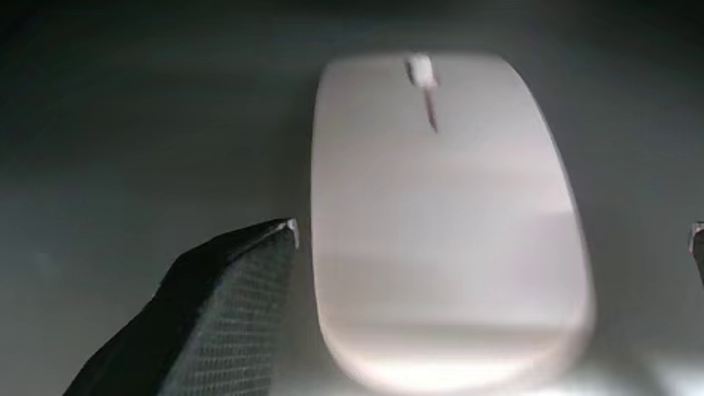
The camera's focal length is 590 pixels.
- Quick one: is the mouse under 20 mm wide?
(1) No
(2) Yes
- 1
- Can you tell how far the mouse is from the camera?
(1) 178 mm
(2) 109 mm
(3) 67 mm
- 2
